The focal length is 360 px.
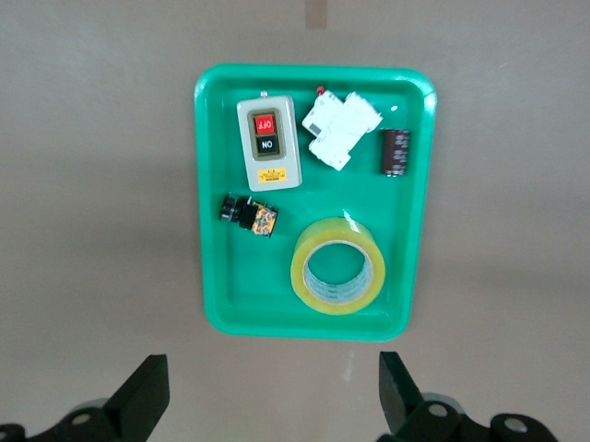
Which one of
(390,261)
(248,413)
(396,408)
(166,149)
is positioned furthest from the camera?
(248,413)

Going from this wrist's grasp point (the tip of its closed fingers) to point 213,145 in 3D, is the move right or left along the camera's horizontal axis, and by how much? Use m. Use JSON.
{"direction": "left", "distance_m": 0.086}

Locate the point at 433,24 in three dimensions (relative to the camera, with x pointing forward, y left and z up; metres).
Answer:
(0.379, -0.145, 0.215)

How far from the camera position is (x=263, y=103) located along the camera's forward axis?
36.1cm

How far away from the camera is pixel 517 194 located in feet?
1.400

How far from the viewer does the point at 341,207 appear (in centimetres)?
44.1

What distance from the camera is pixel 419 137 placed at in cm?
38.9

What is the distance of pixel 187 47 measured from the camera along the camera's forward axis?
39.6cm

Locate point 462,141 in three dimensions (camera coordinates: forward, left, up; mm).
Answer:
(412, -191, 97)

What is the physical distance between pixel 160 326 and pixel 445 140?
44.5cm

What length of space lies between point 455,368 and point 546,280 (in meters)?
0.169

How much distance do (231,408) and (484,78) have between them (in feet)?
1.820

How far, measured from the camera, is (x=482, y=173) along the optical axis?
0.421 m

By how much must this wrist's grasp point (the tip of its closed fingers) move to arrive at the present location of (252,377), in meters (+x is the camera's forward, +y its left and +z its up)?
(0.354, 0.056, -0.159)

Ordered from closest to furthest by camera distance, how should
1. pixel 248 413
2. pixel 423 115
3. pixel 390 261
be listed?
1. pixel 423 115
2. pixel 390 261
3. pixel 248 413

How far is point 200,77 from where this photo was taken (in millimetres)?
381

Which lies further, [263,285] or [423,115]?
[263,285]

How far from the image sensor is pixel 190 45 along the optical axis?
1.297 ft

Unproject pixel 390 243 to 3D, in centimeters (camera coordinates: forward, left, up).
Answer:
(45.2, -11.7, -2.3)

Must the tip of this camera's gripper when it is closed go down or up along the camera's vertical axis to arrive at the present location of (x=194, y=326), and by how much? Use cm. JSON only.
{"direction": "down", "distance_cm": 8.0}

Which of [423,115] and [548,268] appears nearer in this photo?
[423,115]

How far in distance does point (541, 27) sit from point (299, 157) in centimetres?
29.1

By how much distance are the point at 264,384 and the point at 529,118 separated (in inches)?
19.20

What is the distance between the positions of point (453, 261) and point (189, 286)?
34.7 centimetres

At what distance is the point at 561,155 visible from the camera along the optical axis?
0.412 metres

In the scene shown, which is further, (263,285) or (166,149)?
(263,285)

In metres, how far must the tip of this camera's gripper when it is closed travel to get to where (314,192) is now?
0.293
